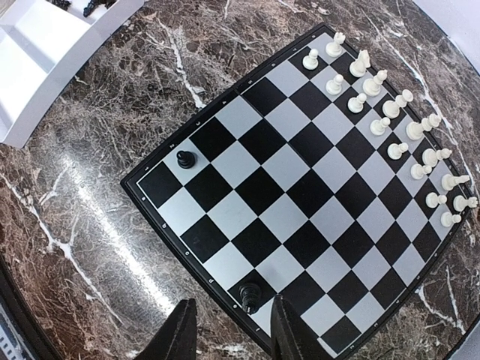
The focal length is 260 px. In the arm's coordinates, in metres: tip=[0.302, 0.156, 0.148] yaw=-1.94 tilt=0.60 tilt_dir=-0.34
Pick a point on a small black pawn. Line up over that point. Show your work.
Small black pawn: pixel (250, 292)
Going straight down, the gripper lands at: (237, 263)
Error right in the picture ≈ 0.011 m
Error up in the picture ≈ -0.027 m
Picture right, in the arm's axes = (cos(yaw), sin(yaw)) = (cos(-1.94), sin(-1.94)) = (-0.361, -0.933)
Picture up, in the arm's axes = (-sin(yaw), cos(yaw)) = (0.933, -0.361)
Move = error right * picture right + error up * picture up = 0.011 * (-0.361, -0.933) + (-0.027) * (0.933, -0.361) = (-0.029, -0.001) m
New position = tip + move = (0.302, 0.156) + (-0.029, -0.001) = (0.273, 0.155) m
Distance to move = sqrt((-0.029)^2 + (-0.001)^2) = 0.029 m
Lined up before moving (within 0.02 m)? 0.029 >= 0.02, so no
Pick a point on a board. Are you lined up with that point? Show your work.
Board: pixel (294, 204)
Going straight down, the gripper lands at: (237, 263)
Error right in the picture ≈ 0.051 m
Error up in the picture ≈ 0.050 m
Picture right, in the arm's axes = (cos(yaw), sin(yaw)) = (cos(-1.94), sin(-1.94)) = (-0.361, -0.933)
Picture up, in the arm's axes = (-sin(yaw), cos(yaw)) = (0.933, -0.361)
Move = error right * picture right + error up * picture up = 0.051 * (-0.361, -0.933) + 0.050 * (0.933, -0.361) = (0.028, -0.066) m
New position = tip + move = (0.302, 0.156) + (0.028, -0.066) = (0.330, 0.090) m
Distance to move = sqrt(0.028^2 + (-0.066)^2) = 0.072 m
Lined up (within 0.02 m)? 0.072 >= 0.02, so no
